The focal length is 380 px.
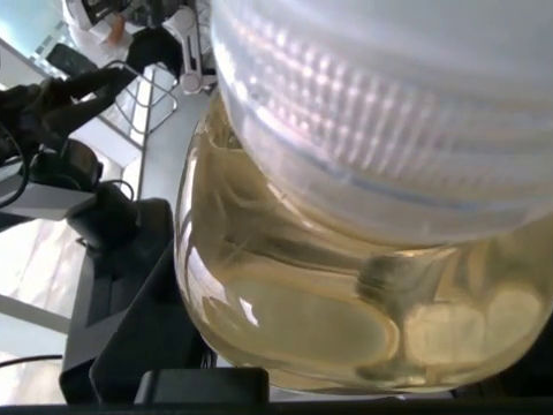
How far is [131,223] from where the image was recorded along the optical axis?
1.843 feet

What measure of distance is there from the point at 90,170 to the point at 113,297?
0.17 meters

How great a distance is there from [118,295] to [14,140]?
0.733ft

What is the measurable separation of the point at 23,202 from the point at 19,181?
2.7cm

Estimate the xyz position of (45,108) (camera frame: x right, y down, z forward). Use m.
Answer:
(-0.267, -0.114, 0.443)

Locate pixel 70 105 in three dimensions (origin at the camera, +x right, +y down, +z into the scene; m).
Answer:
(-0.248, -0.123, 0.461)

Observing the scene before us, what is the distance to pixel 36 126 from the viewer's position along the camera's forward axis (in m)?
0.43

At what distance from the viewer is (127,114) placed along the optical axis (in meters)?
3.29

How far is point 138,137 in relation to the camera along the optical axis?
3.13 meters

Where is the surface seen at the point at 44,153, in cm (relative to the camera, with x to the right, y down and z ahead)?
(-27.7, -6.4, 45.7)

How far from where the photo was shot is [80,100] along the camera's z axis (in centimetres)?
49.5

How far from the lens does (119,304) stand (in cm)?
49.5

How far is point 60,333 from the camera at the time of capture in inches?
65.96

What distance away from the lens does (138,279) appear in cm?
51.4

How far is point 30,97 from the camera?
0.44 meters

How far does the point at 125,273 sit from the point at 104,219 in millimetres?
81
